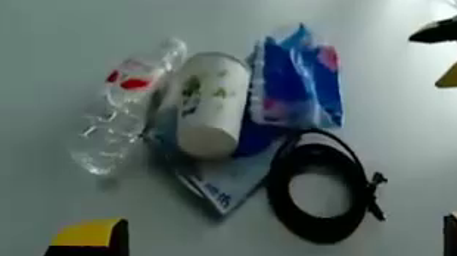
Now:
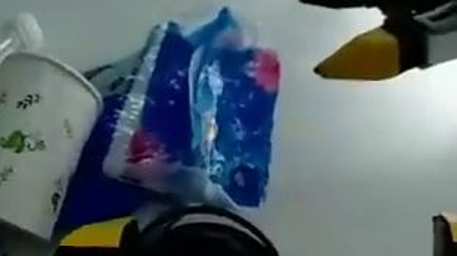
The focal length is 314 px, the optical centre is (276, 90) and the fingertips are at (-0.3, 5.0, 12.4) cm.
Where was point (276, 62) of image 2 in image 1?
[334, 53]
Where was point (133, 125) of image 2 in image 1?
[261, 94]
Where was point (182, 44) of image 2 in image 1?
[277, 48]
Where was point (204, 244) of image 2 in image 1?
[315, 156]
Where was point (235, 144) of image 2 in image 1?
[321, 99]
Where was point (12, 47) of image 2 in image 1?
[181, 54]
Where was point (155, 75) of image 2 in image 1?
[266, 67]
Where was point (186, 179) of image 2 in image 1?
[302, 115]
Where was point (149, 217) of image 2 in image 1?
[280, 142]
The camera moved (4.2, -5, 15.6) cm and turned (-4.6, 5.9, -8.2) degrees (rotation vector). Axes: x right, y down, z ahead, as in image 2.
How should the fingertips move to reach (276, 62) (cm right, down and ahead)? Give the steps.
Same point in image 1: (334, 53)
Lens distortion: small
With the camera's turn undone = (334, 53) rotated by (4.6, -5.9, 8.2) degrees = (308, 34)
Parallax in x = 308 - 276 = 32 px
Pixels from centre = 308 - 276 = 32 px
Depth = (focal length * move right - pixels from centre * move ahead) / parallax = (314 * 4.2 - 32 * 15.6) / 32 = (1318.8 - 499.2) / 32 = 819.6 / 32 = 25.6 cm
Right of the camera = (x - centre x) * depth / focal length = (276 - 276) * 25.6 / 314 = 0.0 cm
Down from the camera = (y - centre y) * depth / focal length = (62 - 90) * 25.6 / 314 = -2.3 cm
From the fingertips = (right, down, depth) - fingertips = (0.0, -2.3, 25.6) - (-0.3, 5.0, 12.4) = (0.3, -7.3, 13.2) cm
Would the fingertips close on that exact spot? no
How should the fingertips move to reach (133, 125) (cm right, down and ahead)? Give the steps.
Same point in image 1: (261, 94)
Lens distortion: too large to triangulate
Estimated depth: about 18.7 cm
Right of the camera: about -9.3 cm
Down from the camera: about 2.3 cm
From the fingertips = (right, down, depth) - fingertips = (-9.3, 2.3, 18.7) - (-0.3, 5.0, 12.4) = (-9.0, -2.7, 6.3) cm
Would the fingertips close on that exact spot? no
